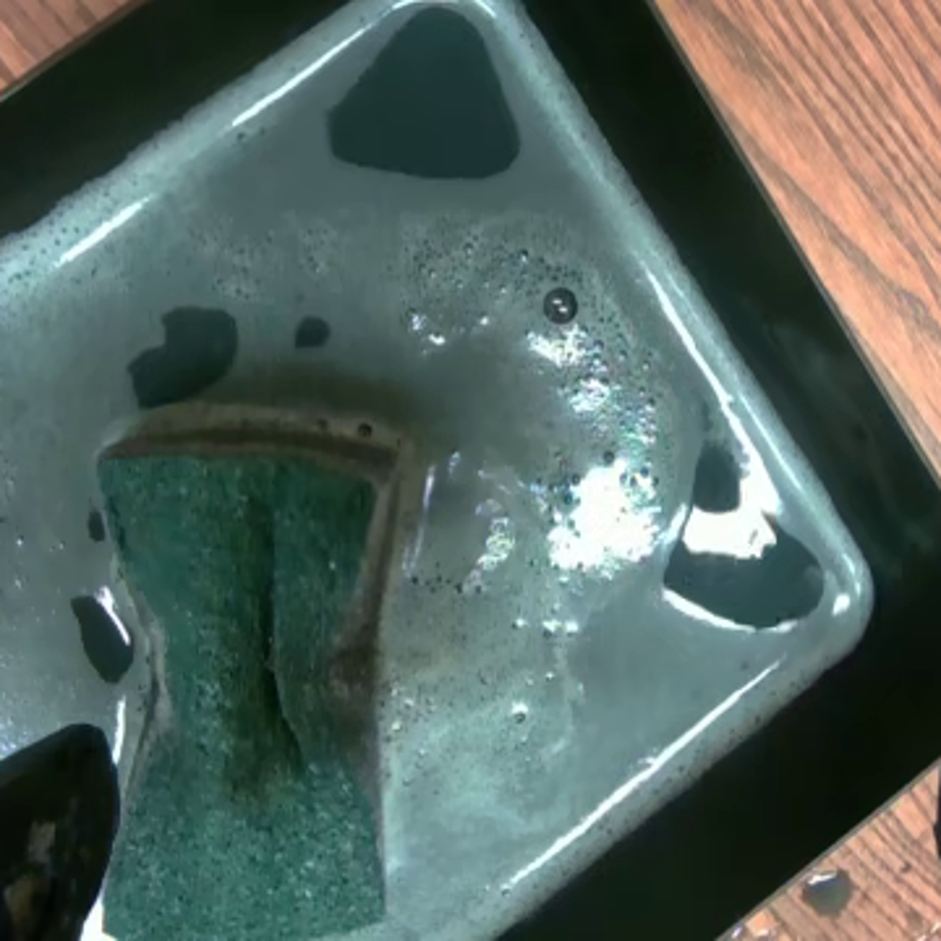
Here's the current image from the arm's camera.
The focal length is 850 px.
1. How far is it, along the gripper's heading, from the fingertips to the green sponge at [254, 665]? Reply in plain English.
In the gripper's forward direction, the gap from the tips to the green sponge at [254, 665] measures 0.044 meters.
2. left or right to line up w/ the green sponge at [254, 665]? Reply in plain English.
To line up with the green sponge at [254, 665], the gripper must shift left.
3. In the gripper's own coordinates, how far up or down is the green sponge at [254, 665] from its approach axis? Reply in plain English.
For the arm to point straight at the green sponge at [254, 665], its up/down shift in gripper coordinates is 0.021 meters down.
